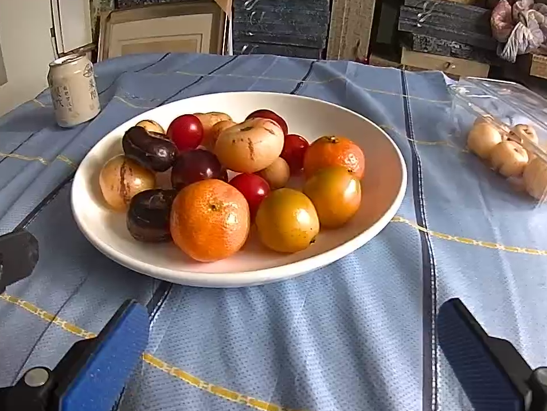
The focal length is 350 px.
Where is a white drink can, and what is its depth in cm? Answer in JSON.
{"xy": [72, 84], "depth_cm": 36.1}
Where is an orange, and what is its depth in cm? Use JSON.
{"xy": [209, 216], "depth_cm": 18.5}
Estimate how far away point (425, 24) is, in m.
1.098
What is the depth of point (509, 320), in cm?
18.1
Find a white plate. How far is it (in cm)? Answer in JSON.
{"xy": [311, 117], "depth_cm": 34.2}
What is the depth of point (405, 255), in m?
0.225
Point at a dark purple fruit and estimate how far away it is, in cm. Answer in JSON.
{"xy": [155, 151], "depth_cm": 22.8}
